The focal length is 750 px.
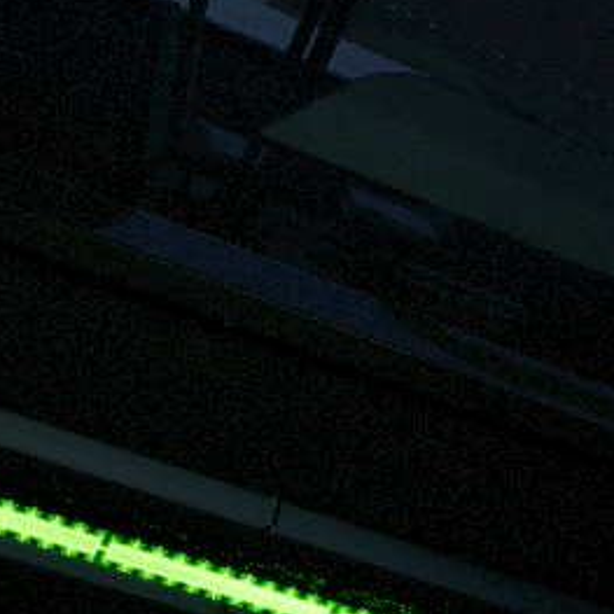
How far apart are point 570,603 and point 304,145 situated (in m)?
1.14

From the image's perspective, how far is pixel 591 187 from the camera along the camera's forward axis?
5.03 feet

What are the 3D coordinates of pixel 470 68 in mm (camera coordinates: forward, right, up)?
(3603, 829, 1195)

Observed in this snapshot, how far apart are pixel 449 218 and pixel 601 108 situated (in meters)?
1.12

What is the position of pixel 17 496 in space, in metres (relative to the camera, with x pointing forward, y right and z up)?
(1.60, -0.57, -0.36)

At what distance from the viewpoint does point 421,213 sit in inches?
143

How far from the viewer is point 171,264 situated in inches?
51.1

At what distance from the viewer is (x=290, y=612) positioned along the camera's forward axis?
5.69ft

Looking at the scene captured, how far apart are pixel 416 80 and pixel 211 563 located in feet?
3.44

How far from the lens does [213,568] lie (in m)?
1.66

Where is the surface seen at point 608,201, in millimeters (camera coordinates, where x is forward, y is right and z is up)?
(1551, 627, 223)

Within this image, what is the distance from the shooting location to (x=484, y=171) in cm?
150

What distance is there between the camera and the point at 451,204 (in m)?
1.54

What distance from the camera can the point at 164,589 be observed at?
5.63ft

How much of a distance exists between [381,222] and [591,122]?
140cm

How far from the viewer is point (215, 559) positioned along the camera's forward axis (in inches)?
67.2
